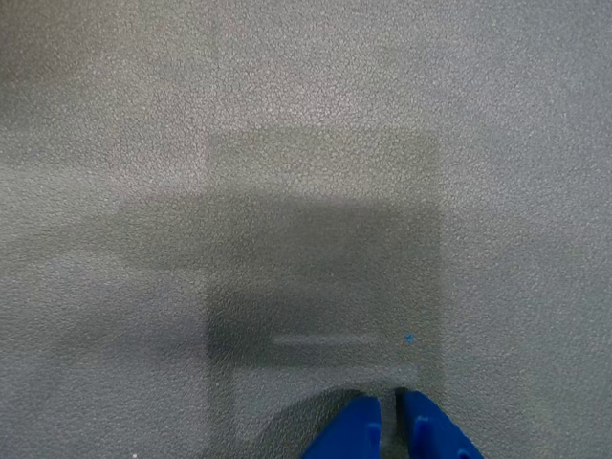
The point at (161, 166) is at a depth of 7.6 centimetres.
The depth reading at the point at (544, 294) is 8.0 centimetres.
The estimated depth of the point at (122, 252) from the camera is 7.6 centimetres.
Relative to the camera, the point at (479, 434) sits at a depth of 8.0 centimetres.
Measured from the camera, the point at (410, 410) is 7.3 centimetres away.
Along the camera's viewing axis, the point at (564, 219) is 7.9 centimetres out.
